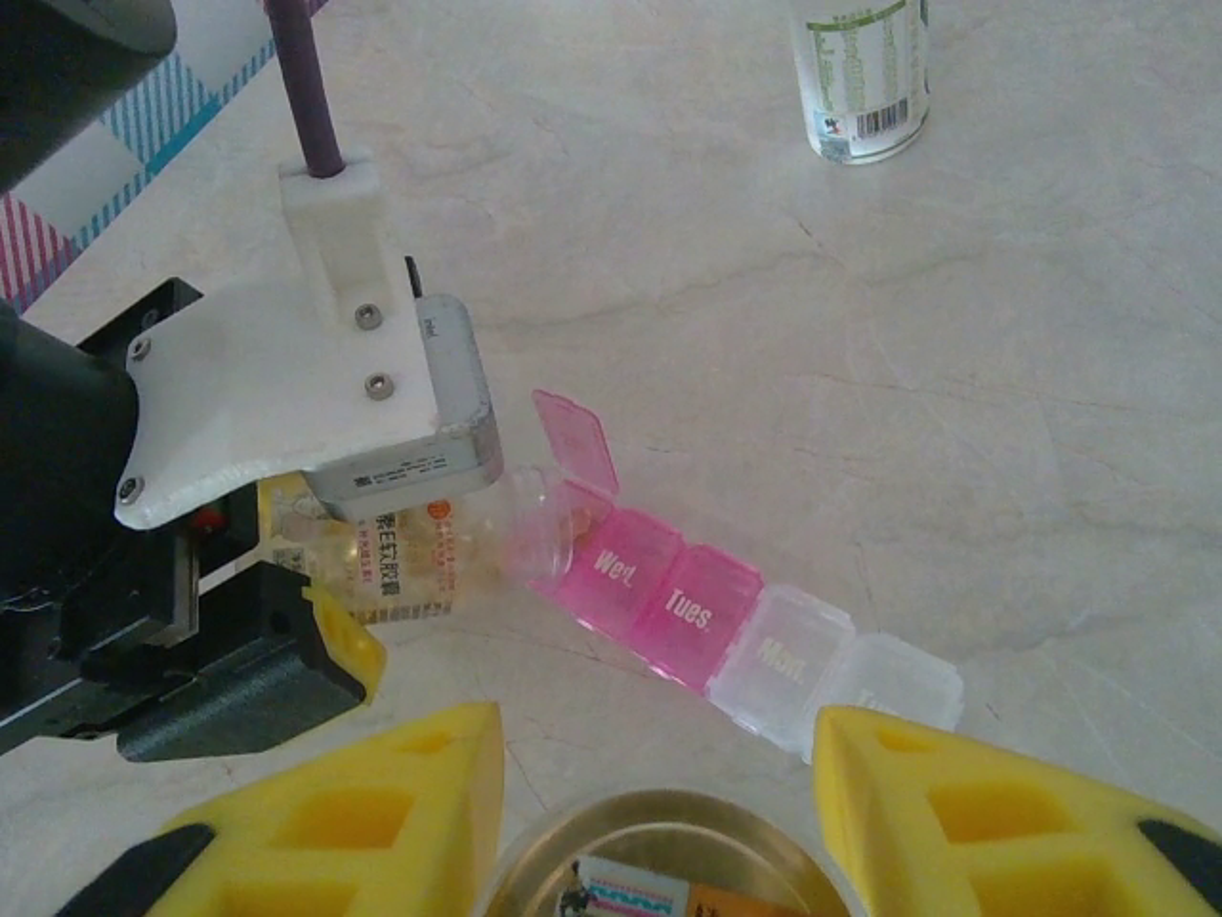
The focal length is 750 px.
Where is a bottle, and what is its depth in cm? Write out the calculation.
Position in the image: (860, 48)
Edge pixels: (799, 82), (927, 82)
Span in the image = 927 - 799 = 128 px
True span ≈ 4.9 cm
Depth = focal length · true span / span in the image = 750 · 4.9 / 128 = 28.7 cm
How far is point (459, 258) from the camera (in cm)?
38.3
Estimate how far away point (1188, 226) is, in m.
0.250
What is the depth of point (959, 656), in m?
0.209
